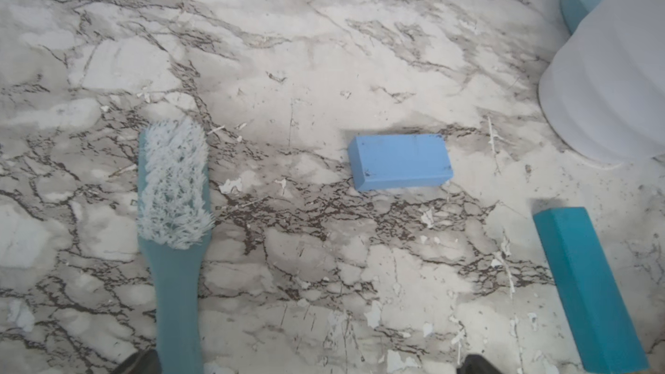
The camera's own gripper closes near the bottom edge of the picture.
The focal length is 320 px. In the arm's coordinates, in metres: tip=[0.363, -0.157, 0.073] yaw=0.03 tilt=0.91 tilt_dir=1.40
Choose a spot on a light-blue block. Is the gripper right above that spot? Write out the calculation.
Light-blue block: pixel (600, 323)
Where the gripper would land: (271, 354)
Gap right in the picture ≈ 0.184 m
Gap up in the picture ≈ 0.011 m
Picture right, in the arm's axes = (cos(yaw), sin(yaw)) = (cos(0.03), sin(0.03)) = (1.000, 0.030)
Picture up, in the arm's axes = (-sin(yaw), cos(yaw)) = (-0.030, 1.000)
Move = gap right × picture right + gap up × picture up = 0.184 × (1.000, 0.030) + 0.011 × (-0.030, 1.000) = (0.184, 0.017) m
Target = tip + move = (0.363, -0.157) + (0.184, 0.017) = (0.547, -0.140) m
Distance to move = √(0.184² + 0.017²) = 0.185 m
Lined up (within 0.02 m)? 0.185 ≥ 0.02, so no
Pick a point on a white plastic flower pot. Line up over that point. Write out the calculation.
White plastic flower pot: pixel (644, 85)
Where the gripper would land: (271, 354)
Gap right in the picture ≈ 0.204 m
Gap up in the picture ≈ 0.132 m
Picture right, in the arm's axes = (cos(yaw), sin(yaw)) = (cos(0.03), sin(0.03)) = (1.000, 0.030)
Picture up, in the arm's axes = (-sin(yaw), cos(yaw)) = (-0.030, 1.000)
Move = gap right × picture right + gap up × picture up = 0.204 × (1.000, 0.030) + 0.132 × (-0.030, 1.000) = (0.200, 0.138) m
Target = tip + move = (0.363, -0.157) + (0.200, 0.138) = (0.563, -0.019) m
Distance to move = √(0.200² + 0.138²) = 0.243 m
Lined up already (within 0.02 m)? 0.243 ≥ 0.02, so no
